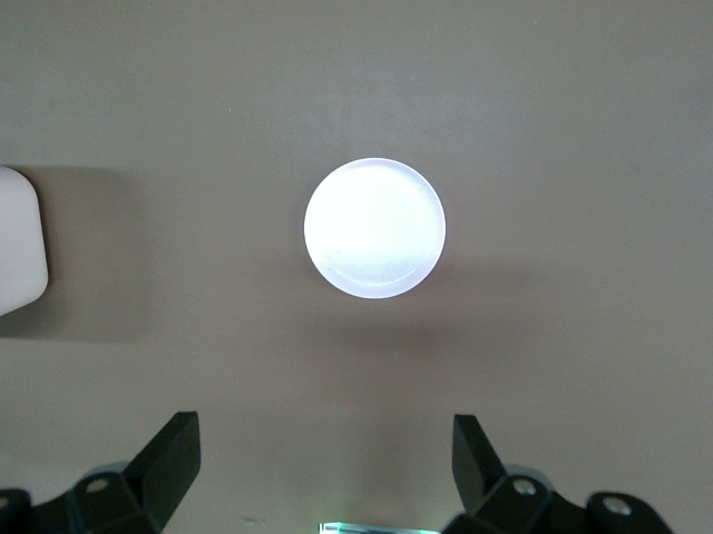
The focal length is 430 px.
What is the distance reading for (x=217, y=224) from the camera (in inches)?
23.79

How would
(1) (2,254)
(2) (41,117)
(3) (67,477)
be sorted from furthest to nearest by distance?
1. (3) (67,477)
2. (2) (41,117)
3. (1) (2,254)

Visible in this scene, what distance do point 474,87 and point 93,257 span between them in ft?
1.92

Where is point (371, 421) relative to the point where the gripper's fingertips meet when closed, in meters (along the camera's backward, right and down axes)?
(-0.481, 0.029, 0.168)

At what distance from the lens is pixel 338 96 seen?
559 mm

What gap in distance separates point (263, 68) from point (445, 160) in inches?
10.47

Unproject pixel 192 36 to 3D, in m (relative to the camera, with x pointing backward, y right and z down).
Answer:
(-0.558, -0.218, -0.305)

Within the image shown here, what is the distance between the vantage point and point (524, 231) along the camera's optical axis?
57.5 cm

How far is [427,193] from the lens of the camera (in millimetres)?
562

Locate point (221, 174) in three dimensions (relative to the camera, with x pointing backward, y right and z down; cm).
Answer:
(-59.0, -18.9, -13.0)

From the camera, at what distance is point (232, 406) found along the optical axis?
2.158 ft

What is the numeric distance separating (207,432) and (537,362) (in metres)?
0.51

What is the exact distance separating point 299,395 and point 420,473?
22.2cm

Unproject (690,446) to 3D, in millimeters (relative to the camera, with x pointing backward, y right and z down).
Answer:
(-616, 477, 257)

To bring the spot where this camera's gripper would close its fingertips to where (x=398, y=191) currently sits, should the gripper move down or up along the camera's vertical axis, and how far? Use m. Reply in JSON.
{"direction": "up", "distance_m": 0.162}

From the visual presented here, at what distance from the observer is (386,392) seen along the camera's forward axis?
0.63m

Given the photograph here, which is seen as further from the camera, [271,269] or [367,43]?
[271,269]

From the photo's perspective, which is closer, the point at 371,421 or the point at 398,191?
the point at 398,191

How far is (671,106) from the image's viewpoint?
53.2cm

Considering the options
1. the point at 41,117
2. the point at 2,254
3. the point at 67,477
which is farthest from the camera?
the point at 67,477

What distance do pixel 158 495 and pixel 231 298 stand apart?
1.705 feet

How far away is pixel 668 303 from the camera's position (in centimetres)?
57.9

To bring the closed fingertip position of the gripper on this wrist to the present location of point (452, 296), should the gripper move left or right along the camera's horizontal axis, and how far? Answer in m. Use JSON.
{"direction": "right", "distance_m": 0.141}

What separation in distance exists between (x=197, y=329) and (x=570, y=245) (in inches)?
21.26

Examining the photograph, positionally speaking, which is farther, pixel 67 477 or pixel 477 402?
pixel 67 477

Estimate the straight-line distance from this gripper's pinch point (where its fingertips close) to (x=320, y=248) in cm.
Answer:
43.9

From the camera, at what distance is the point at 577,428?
62.3 centimetres
